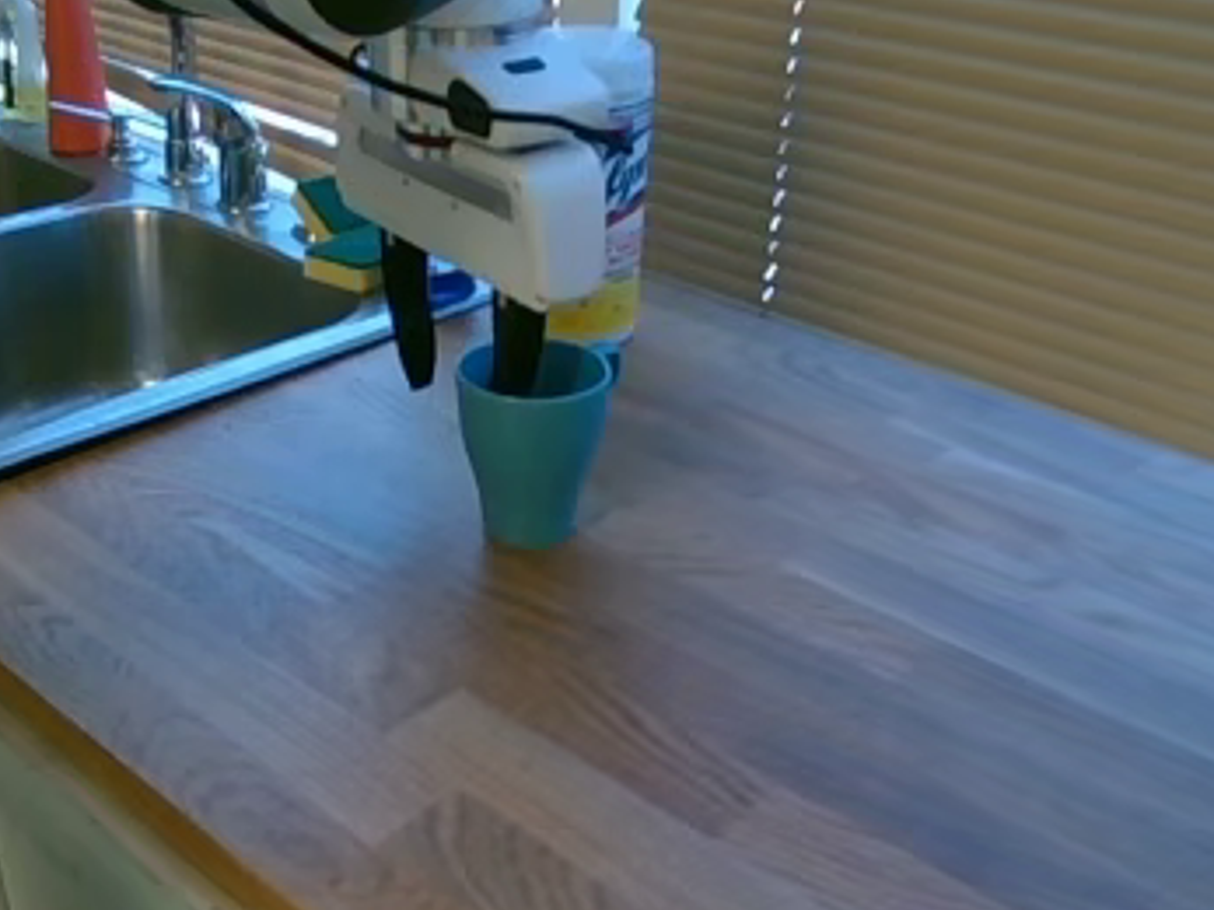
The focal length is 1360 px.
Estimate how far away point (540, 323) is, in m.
0.700
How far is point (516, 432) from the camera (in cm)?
74.2
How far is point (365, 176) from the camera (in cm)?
75.0
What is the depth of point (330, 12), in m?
0.550
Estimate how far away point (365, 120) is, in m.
0.731
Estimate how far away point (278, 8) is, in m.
0.563
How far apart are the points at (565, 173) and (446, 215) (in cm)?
8.9
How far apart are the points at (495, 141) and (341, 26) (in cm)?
9.1
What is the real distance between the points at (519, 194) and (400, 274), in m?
0.156
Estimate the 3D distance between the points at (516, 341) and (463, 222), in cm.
6.5
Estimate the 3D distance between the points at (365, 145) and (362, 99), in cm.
2.6
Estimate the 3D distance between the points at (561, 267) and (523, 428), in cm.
12.5
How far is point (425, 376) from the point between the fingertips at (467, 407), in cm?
4.1
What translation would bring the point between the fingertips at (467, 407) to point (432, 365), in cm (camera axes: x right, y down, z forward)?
-2.1, -2.7, 2.5
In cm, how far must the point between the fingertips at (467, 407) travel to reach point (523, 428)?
4.7
